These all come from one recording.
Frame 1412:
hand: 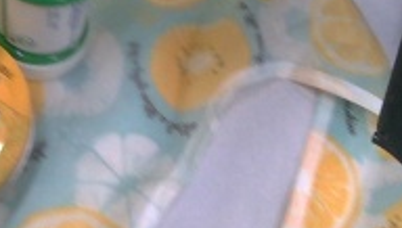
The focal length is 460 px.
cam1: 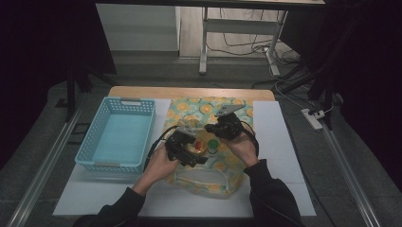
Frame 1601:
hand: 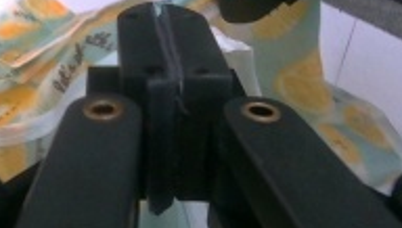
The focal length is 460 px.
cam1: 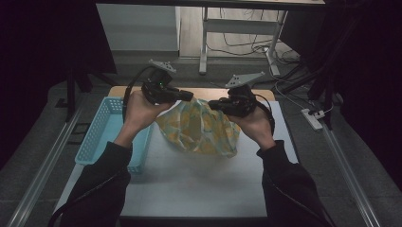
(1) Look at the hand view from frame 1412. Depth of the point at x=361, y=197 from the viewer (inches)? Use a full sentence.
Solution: In camera coordinates, the point at x=361, y=197 has a depth of 8.2 inches.
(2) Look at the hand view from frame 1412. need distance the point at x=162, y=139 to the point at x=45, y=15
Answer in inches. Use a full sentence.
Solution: The estimated distance from the point at x=45, y=15 to the point at x=162, y=139 is 2.8 inches.
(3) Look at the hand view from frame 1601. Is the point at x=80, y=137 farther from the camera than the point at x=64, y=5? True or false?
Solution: false
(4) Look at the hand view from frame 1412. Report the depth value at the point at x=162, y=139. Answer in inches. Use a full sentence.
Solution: The depth at the point at x=162, y=139 is 7.4 inches.
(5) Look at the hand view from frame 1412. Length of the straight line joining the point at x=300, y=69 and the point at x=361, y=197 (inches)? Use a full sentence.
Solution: Taking depth into account, the point at x=300, y=69 and the point at x=361, y=197 are 2.4 inches apart.
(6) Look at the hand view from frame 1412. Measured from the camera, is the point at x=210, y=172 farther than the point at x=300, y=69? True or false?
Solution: false
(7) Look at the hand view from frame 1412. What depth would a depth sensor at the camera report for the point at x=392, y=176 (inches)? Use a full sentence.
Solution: The z-distance from the camera to the point at x=392, y=176 is 8.4 inches.
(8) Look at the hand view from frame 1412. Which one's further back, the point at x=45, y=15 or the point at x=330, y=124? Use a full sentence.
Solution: Between the point at x=45, y=15 and the point at x=330, y=124, the greater distance from the camera belongs to the point at x=330, y=124.
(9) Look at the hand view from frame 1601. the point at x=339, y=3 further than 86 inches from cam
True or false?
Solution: false
